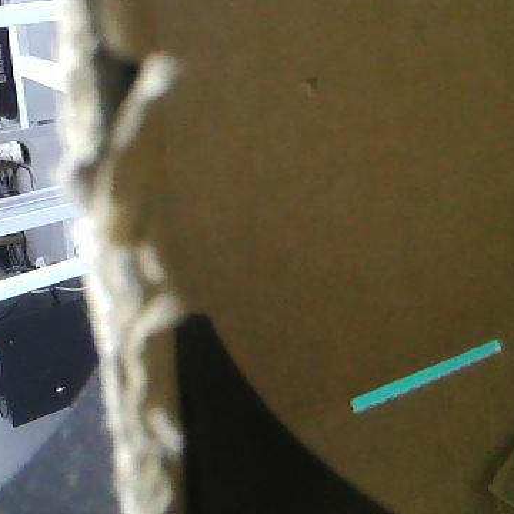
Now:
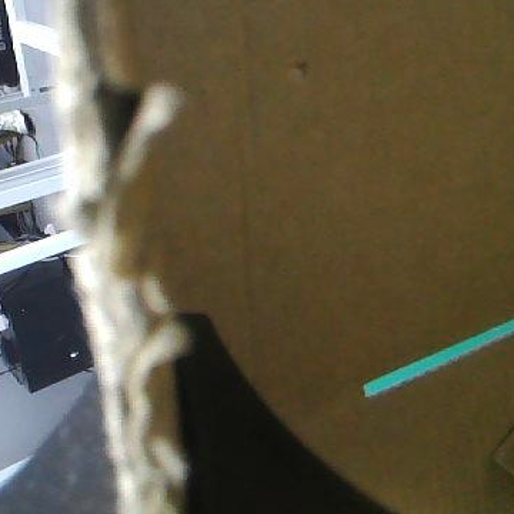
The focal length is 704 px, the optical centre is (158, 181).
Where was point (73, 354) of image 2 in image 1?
[59, 389]
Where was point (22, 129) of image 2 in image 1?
[18, 158]
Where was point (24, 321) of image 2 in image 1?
[11, 353]
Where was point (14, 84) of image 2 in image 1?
[13, 117]
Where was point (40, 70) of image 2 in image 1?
[40, 104]
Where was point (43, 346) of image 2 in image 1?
[29, 378]
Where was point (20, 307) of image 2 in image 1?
[8, 338]
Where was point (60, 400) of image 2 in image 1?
[43, 436]
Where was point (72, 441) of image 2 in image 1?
on the gripper
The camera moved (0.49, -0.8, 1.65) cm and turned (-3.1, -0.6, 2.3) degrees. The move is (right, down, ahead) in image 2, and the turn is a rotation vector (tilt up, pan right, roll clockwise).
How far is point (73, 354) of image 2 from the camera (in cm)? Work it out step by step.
Same point in image 1: (59, 389)
Lens distortion: small
With the camera's turn undone = (59, 389) rotated by (3.1, 0.6, -2.3) degrees = (75, 352)
Shift in x = 75 - 73 = 2 px, too small to triangulate
Depth by eye ≈ 192.8 cm
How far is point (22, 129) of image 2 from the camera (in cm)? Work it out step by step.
Same point in image 1: (18, 158)
Lens distortion: small
With the camera's turn undone = (18, 158) rotated by (3.1, 0.6, -2.3) degrees = (24, 125)
Shift in y = 125 - 129 = -4 px, too small to triangulate
Depth by eye ≈ 285.6 cm
